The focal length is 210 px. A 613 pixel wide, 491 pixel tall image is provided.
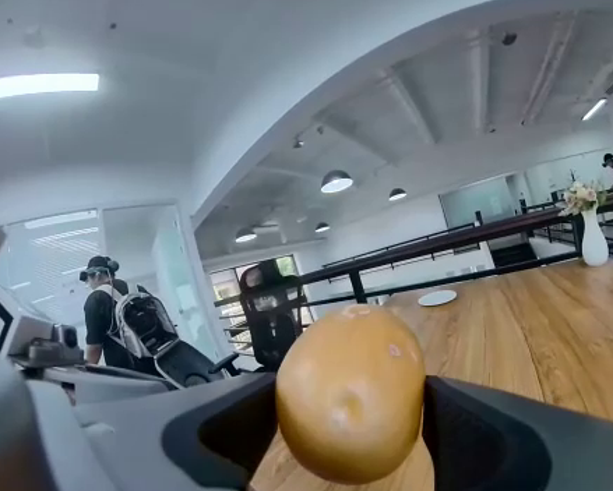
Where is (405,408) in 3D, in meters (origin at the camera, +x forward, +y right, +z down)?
(0.057, 0.034, 0.059)

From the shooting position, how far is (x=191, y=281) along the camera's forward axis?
2.558 m

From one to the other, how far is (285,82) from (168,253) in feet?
9.171

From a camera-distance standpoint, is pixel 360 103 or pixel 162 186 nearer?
pixel 162 186

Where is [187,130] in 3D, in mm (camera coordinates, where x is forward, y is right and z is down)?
(2720, -1689, -1615)

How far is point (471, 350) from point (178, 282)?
348.2 cm

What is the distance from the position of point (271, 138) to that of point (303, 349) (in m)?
1.900

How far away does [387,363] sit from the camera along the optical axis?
6.9 centimetres

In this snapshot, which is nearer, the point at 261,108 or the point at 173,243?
the point at 261,108

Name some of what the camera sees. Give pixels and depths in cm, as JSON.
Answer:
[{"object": "round golden food", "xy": [349, 392], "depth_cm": 6.1}]

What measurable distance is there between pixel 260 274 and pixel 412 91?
164.62 inches

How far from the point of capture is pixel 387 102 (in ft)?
11.401

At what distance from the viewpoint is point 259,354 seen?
1.387m

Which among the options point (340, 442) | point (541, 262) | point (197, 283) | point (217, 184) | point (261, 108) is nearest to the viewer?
point (340, 442)

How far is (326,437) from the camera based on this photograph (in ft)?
0.180

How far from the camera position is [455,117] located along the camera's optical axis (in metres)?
3.905

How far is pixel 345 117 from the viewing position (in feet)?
12.456

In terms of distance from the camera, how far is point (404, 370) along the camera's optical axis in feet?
0.221
